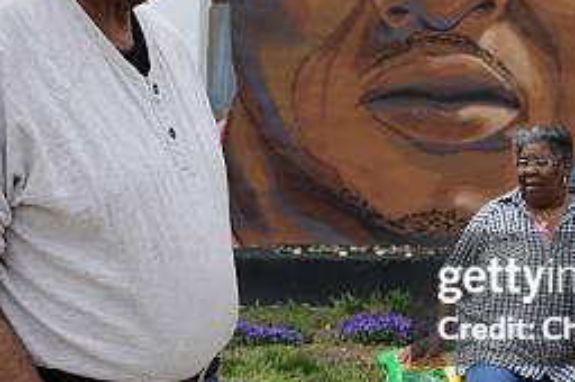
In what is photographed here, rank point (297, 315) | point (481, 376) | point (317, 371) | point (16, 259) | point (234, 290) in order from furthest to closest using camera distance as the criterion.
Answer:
point (297, 315) > point (317, 371) > point (481, 376) > point (234, 290) > point (16, 259)

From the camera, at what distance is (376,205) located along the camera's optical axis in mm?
8414

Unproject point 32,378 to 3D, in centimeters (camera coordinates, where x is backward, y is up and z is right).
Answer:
(-142, -28, -38)

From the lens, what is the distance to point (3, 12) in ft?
4.92

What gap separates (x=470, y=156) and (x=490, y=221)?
4426 millimetres

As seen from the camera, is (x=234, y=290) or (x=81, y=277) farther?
(x=234, y=290)

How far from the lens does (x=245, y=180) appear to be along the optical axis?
847 centimetres

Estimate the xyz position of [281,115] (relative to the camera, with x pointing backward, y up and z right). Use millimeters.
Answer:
(-8453, 683, -51)

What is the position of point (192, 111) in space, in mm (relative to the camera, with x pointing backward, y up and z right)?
(-1819, 156, -186)

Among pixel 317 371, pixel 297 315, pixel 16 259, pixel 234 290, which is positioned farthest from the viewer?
pixel 297 315

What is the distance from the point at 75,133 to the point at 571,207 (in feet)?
9.47

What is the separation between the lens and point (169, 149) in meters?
1.62

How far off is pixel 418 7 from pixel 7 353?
289 inches

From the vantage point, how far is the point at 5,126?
1424 mm

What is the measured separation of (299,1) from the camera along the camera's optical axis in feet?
27.5

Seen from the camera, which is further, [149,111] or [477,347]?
[477,347]

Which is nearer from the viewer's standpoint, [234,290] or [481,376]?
[234,290]

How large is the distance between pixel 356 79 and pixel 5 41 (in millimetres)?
7060

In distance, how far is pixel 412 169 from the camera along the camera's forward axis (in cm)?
838

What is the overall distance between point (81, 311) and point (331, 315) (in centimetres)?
633

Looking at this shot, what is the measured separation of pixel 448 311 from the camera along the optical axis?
4.38m

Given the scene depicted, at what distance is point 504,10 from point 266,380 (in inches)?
165

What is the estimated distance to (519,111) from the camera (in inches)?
328
